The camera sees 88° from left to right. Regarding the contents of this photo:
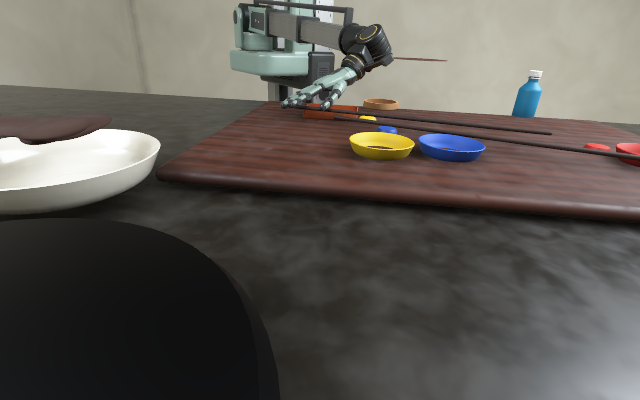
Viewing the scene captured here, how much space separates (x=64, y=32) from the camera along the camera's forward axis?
2.17 metres

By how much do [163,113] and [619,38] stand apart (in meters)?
3.20

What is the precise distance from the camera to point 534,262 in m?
0.34

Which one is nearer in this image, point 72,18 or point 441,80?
point 72,18

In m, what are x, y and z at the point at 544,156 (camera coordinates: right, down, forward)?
(0.402, -0.078, 0.592)

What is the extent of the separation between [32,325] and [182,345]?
81 millimetres

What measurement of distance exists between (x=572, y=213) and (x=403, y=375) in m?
0.34

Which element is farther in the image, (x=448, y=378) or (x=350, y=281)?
(x=350, y=281)

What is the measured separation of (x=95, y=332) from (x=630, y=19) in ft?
11.52

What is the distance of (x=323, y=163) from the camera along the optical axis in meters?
0.51

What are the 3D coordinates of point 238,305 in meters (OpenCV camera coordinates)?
(-0.049, 0.063, 0.198)

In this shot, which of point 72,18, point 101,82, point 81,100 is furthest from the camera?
point 101,82

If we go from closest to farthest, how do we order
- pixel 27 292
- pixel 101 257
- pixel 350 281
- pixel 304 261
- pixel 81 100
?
pixel 27 292 → pixel 101 257 → pixel 350 281 → pixel 304 261 → pixel 81 100

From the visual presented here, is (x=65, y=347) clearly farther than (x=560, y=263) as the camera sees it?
No

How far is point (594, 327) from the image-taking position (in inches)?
10.37

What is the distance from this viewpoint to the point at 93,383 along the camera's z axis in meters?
0.15

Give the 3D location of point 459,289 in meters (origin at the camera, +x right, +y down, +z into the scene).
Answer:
(0.126, 0.081, 0.298)

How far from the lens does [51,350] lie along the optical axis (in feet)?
0.53

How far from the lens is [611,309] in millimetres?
283

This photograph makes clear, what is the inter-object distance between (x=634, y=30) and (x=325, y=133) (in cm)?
306.7

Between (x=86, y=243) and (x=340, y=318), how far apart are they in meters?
0.20

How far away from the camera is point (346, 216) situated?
41.4 cm

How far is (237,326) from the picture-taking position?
7.23 inches
